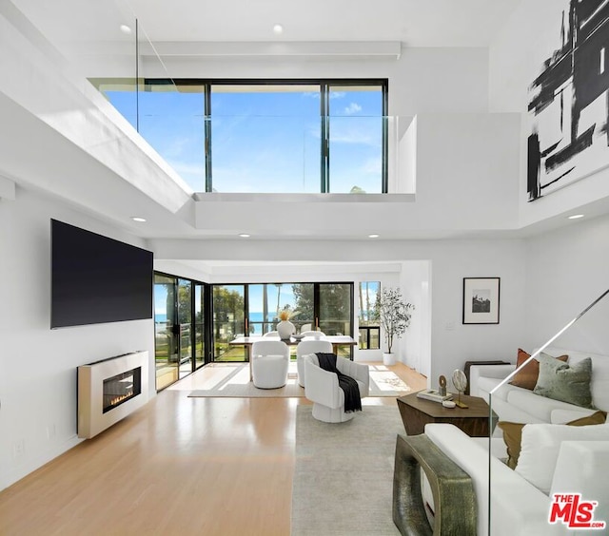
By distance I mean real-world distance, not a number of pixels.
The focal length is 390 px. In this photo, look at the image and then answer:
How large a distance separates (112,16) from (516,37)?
503cm

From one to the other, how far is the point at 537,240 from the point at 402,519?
4298mm

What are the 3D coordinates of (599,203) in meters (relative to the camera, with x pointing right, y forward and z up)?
(2.65, 3.46, 0.58)

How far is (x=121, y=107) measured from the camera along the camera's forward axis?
293 centimetres

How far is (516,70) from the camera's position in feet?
16.6

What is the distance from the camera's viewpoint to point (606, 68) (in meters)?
3.09

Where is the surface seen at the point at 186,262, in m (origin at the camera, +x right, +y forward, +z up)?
(-2.21, 7.18, 0.10)

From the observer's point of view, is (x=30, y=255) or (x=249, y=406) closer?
(x=30, y=255)

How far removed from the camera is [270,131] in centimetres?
488

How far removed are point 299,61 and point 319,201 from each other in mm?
2776

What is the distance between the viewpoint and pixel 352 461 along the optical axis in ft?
11.5

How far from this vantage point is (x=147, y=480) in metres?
3.22

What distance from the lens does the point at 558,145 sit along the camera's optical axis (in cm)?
380

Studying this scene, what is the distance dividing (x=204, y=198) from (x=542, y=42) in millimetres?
4153

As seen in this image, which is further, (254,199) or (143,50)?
(254,199)

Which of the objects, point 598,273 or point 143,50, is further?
point 598,273

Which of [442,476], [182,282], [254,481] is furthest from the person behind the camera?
[182,282]

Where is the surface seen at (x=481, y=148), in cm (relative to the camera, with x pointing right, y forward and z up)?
(219, 475, 147)

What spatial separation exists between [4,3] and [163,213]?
7.61 feet

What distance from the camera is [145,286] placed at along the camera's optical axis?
513 cm

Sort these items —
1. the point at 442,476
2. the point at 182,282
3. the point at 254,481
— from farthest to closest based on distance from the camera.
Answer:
the point at 182,282 → the point at 254,481 → the point at 442,476

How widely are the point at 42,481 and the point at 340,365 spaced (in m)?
3.35

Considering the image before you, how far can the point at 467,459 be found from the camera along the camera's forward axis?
6.68 feet
